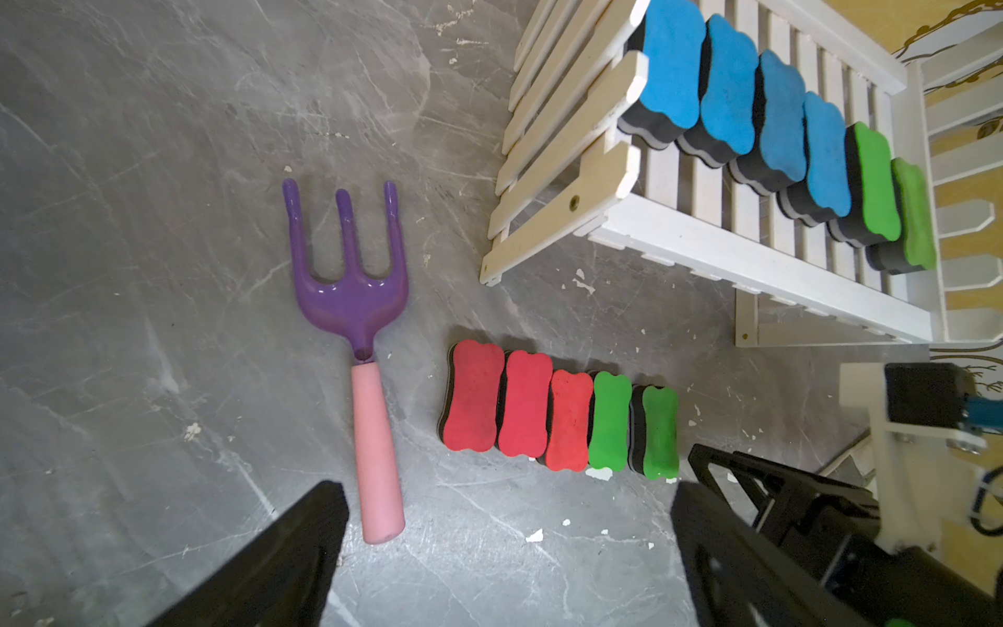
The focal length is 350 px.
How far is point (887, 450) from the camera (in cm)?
18.2
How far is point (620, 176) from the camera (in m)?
0.125
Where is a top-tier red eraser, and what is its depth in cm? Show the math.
Pixel: (468, 425)
Endpoints: (447, 393), (497, 398)
Apparent size = sqrt((497 - 447)^2 + (398 - 393)^2) = 50 px
Physical size: about 3.7 cm
Depth = focal length * physical size / apparent size = 350 * 3.7 / 50 = 25.9 cm
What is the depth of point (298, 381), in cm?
22.6
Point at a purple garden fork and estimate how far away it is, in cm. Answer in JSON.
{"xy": [350, 308], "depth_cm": 23.5}
